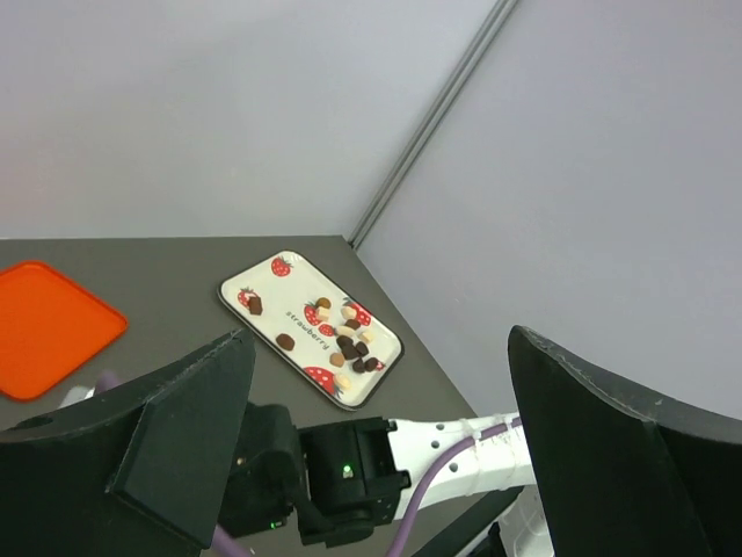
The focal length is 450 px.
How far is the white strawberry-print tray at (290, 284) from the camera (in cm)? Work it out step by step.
Actual size ≈ 34.9 cm
Edges: (247, 269), (379, 381)
Size in the image = √((379 - 247)² + (381 - 269)²) = 173 px
Depth = focal length × actual size / size in the image = 450 × 34.9 / 173 = 90.8 cm
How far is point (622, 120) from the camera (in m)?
0.786
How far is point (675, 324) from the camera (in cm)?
75.4
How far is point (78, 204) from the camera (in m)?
0.728
